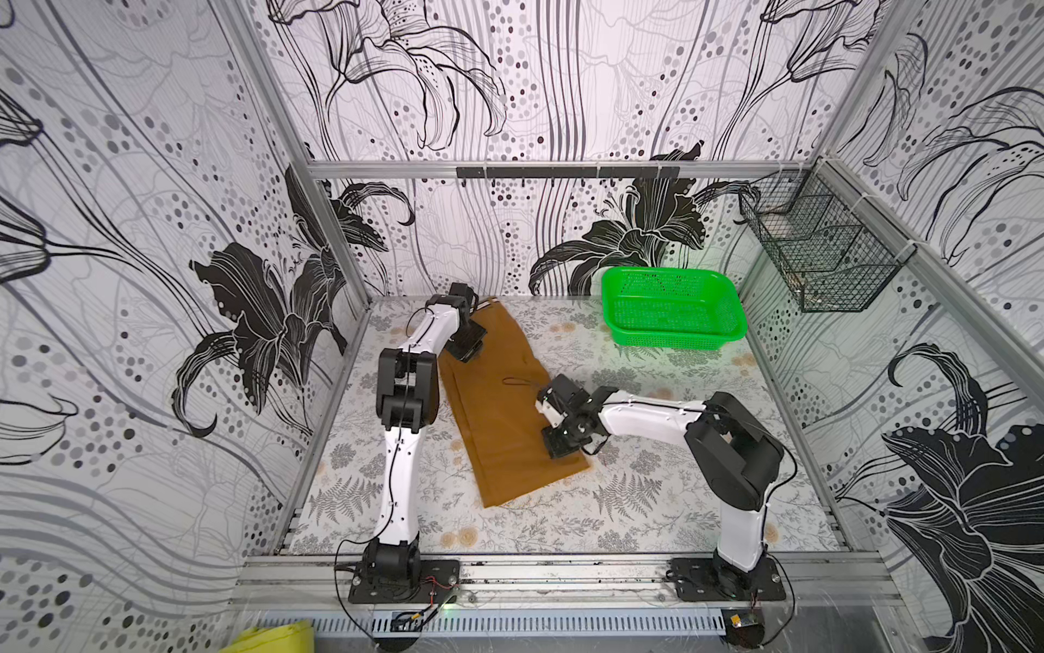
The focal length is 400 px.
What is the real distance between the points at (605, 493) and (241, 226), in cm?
90.1
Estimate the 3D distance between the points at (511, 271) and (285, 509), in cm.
82.4
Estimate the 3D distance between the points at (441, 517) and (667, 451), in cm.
52.3
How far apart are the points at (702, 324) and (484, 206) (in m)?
0.708
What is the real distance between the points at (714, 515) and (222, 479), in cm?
95.7
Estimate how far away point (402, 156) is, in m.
0.931
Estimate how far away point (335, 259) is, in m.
1.108
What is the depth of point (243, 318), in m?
0.763
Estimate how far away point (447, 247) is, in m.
1.134
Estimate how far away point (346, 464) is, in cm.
91.0
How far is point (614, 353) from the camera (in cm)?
110.2
